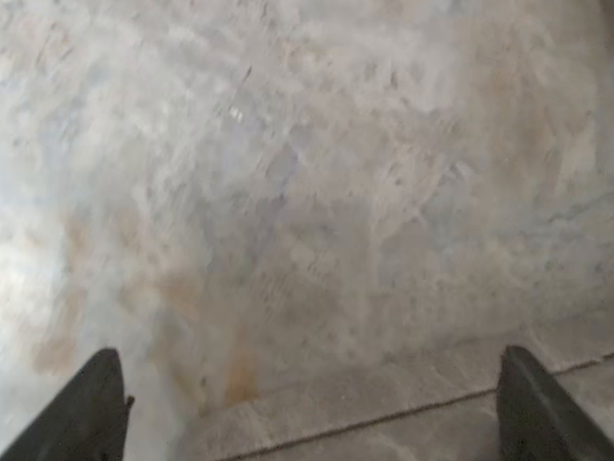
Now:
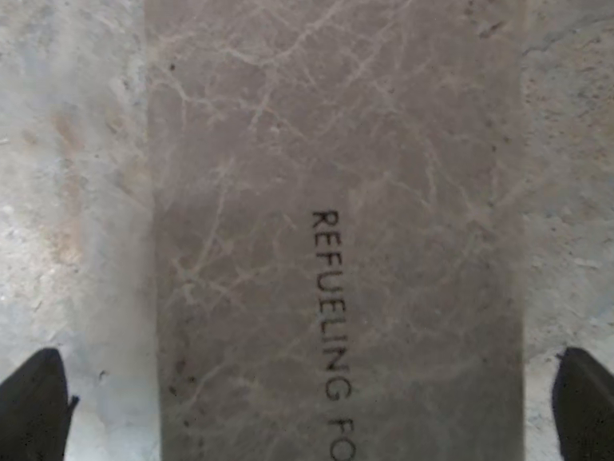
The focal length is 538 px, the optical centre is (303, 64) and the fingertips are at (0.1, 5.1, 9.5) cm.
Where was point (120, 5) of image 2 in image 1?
[156, 110]
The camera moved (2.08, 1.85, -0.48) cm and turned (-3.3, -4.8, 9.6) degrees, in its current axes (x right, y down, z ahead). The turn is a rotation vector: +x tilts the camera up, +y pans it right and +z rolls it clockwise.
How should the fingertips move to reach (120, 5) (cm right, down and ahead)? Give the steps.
In image 1: (156, 110)
Lens distortion: small
Without the rotation = (156, 110) rotated by (3.3, 4.8, -9.6) degrees = (211, 98)
Shift in y = 98 - 5 = 93 px
Pixels from centre = 98 - 64 = 34 px
Depth = (focal length * move down - pixels from centre * move ahead) / shift = (538 * 1.85 - 34 * (-0.48)) / 93 = (995.3 - (-16.32)) / 93 = 1011.62 / 93 = 10.9 cm
Right of the camera = (x - centre x) * depth / focal length = (120 - 303) * 10.9 / 538 = -3.7 cm
Down from the camera = (y - centre y) * depth / focal length = (5 - 64) * 10.9 / 538 = -1.2 cm
Offset = (right, down, depth) - fingertips = (-3.7, -1.2, 10.9) - (0.1, 5.1, 9.5) = (-3.8, -6.3, 1.4) cm
Between the fingers? no
